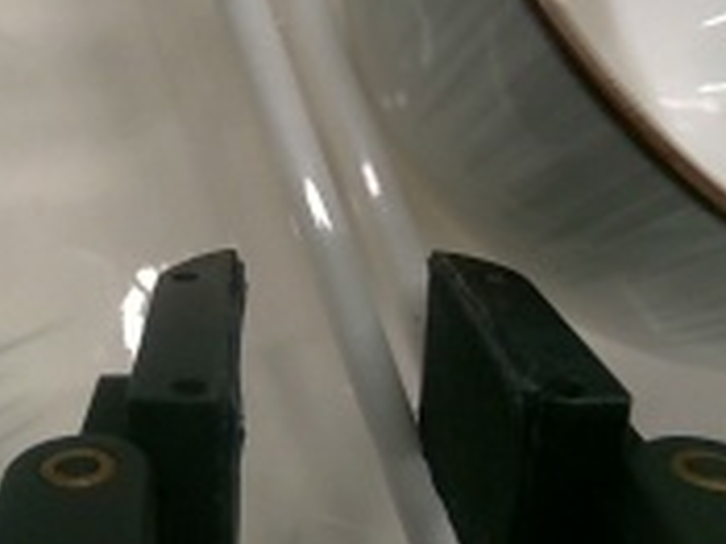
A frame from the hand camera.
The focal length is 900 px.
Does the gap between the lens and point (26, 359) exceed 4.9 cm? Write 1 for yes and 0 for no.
1
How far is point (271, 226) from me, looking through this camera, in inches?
5.6 in
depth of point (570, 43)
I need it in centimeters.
8.3 cm
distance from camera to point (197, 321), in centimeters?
8.6 cm
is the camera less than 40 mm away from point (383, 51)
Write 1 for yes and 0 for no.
0
